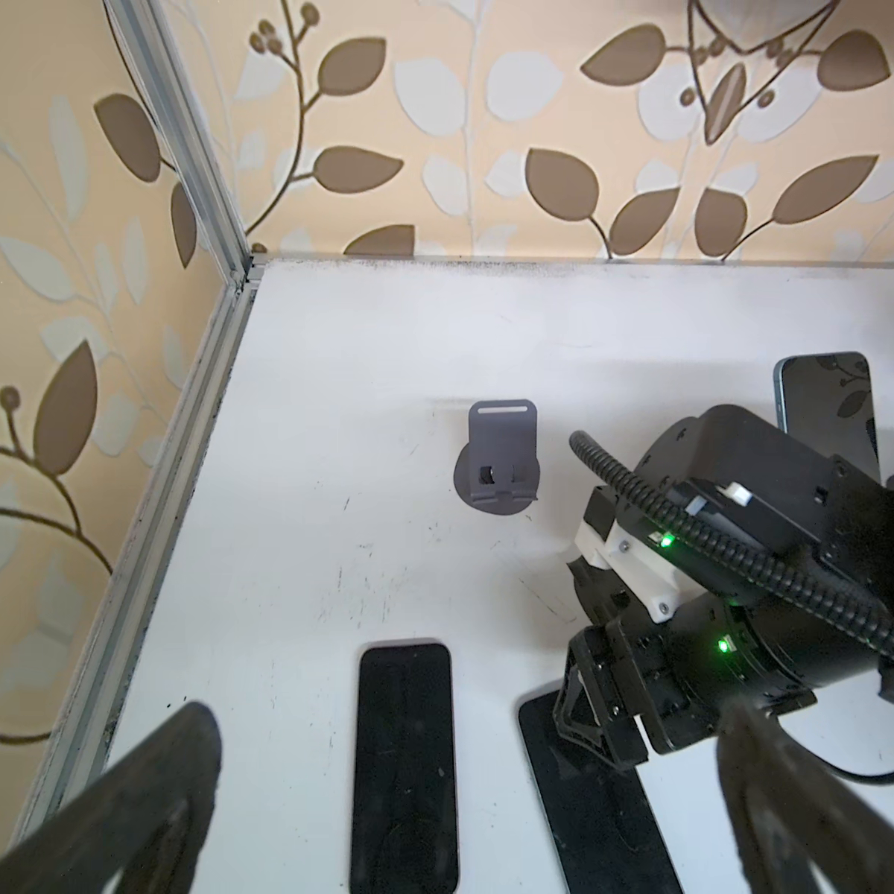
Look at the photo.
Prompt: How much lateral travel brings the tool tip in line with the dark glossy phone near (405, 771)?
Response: 4.3 cm left

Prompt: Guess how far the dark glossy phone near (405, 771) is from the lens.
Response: 34.9 cm

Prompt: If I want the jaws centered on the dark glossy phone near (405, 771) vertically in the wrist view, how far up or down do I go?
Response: 26.0 cm down

